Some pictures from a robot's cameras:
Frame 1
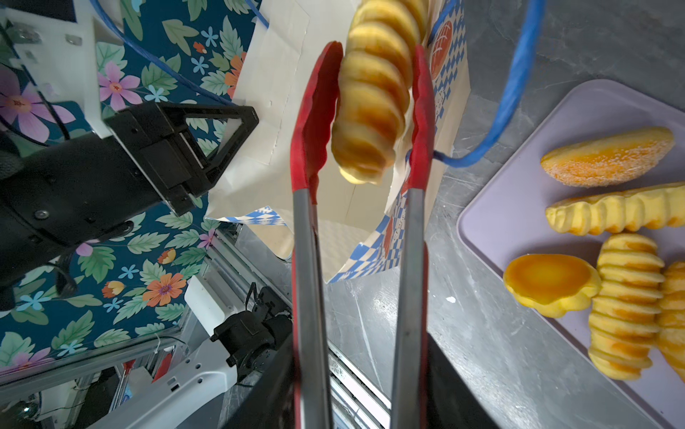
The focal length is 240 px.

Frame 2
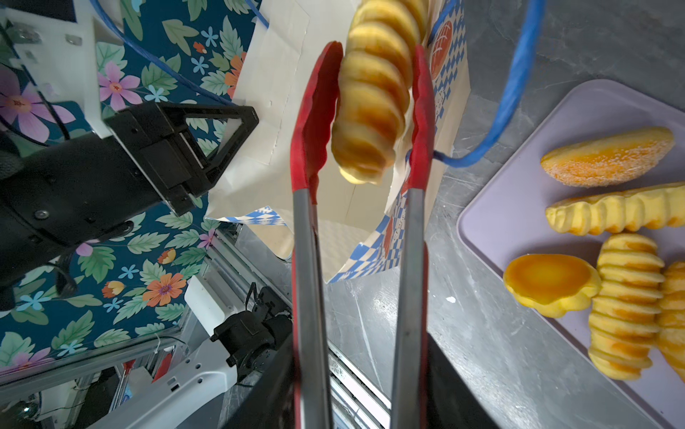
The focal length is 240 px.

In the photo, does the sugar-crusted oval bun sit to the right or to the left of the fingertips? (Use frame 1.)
right

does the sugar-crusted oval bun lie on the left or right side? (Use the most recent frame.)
right

